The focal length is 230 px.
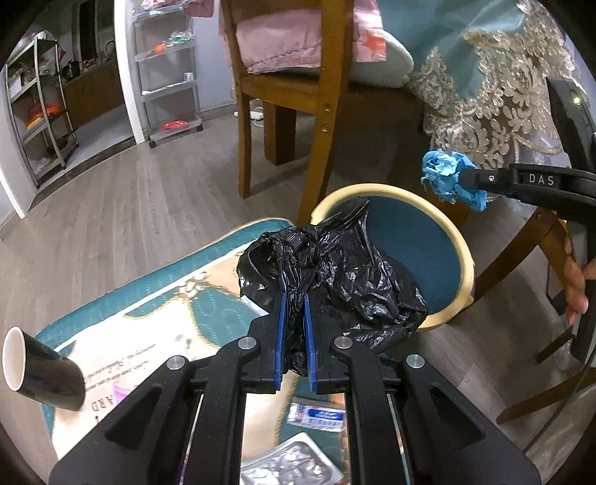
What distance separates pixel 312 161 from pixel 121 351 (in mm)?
451

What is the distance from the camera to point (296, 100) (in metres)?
0.367

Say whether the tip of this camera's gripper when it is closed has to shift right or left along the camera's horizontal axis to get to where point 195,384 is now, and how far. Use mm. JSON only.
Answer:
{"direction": "left", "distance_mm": 34}

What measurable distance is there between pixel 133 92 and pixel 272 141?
3.255 ft

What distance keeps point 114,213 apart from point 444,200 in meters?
1.013

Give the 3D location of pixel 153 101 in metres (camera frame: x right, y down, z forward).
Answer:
(-0.857, -0.863, 0.988)

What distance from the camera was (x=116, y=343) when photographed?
0.209 m

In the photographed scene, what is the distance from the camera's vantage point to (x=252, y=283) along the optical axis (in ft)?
0.462

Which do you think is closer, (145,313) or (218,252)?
(145,313)

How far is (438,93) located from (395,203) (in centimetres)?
25.0

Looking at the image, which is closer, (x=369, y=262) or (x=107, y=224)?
(x=369, y=262)

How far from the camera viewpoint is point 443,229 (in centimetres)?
34.0

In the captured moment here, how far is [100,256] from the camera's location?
567 millimetres

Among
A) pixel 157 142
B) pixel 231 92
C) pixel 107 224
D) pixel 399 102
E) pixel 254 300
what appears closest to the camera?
pixel 254 300

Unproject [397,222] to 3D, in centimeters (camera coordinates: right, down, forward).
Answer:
(19.6, -4.1, 41.1)

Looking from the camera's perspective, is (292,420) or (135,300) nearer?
(292,420)

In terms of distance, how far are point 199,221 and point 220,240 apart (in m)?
0.412

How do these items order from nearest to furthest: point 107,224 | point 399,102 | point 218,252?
point 218,252, point 399,102, point 107,224

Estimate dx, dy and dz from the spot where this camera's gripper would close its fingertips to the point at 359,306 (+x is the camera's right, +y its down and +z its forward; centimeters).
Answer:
(4.0, 0.3, 0.3)

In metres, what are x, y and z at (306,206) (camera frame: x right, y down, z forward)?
(0.024, -0.085, 0.505)

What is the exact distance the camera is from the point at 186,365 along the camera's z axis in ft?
0.211

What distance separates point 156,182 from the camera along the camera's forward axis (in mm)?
827

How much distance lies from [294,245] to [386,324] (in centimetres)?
7.7

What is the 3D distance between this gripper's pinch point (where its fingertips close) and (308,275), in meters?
0.019

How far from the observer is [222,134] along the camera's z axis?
1.117 m

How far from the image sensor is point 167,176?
0.855 m

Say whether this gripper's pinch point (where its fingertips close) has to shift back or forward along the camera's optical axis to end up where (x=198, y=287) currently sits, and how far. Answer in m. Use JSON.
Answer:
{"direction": "forward", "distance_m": 0.144}
